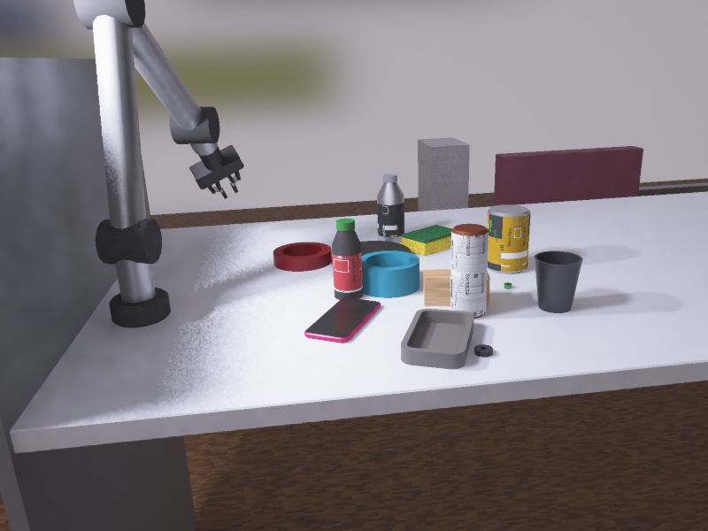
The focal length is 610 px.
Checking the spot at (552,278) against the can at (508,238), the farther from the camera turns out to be the can at (508,238).
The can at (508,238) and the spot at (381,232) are 0.307 meters apart.
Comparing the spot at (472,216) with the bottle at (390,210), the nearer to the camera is the bottle at (390,210).
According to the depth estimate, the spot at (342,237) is 0.960 meters from the camera.
